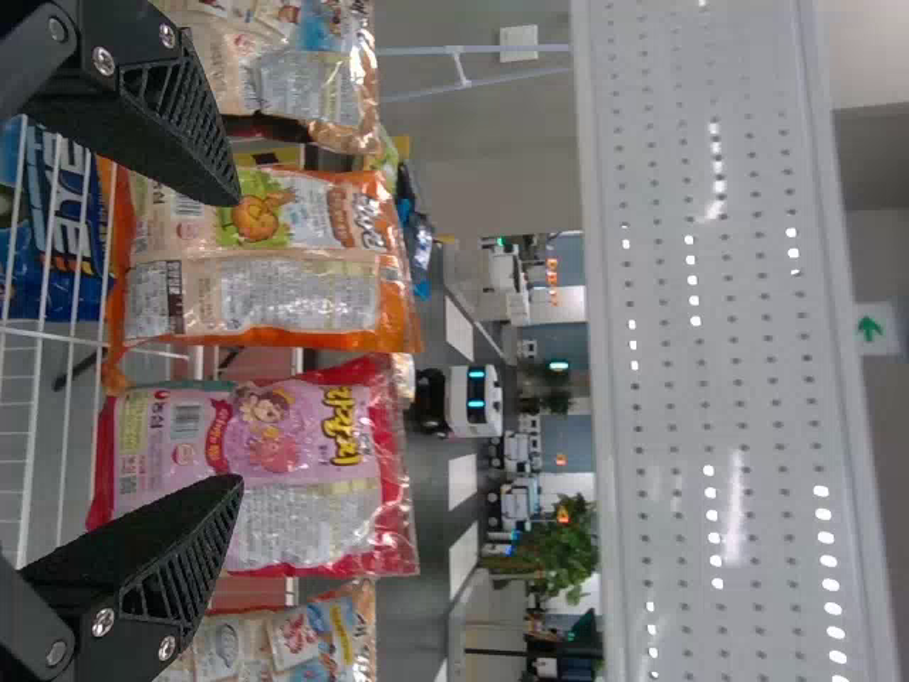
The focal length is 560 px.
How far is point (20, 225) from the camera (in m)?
0.41
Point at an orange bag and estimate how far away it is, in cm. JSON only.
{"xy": [209, 276], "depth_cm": 38.9}
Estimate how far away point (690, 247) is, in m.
0.43
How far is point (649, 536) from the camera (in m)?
0.41
